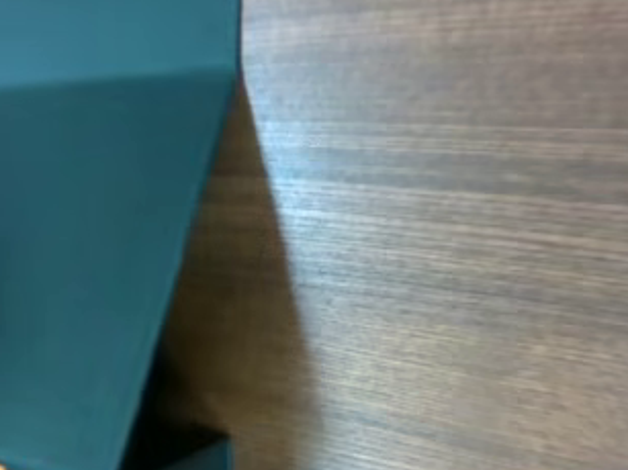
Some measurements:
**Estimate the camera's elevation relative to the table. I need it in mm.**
The camera is at 254 millimetres.

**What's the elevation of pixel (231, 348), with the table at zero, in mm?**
Its height is 0 millimetres.

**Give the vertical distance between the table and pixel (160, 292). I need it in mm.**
It's 49 millimetres up.

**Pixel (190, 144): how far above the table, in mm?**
Its height is 17 millimetres.

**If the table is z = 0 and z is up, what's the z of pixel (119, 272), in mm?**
It's 45 millimetres up.

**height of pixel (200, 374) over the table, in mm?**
It's 0 millimetres up.

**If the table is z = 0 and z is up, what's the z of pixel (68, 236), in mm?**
Its height is 38 millimetres.

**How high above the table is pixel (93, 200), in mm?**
Its height is 30 millimetres.

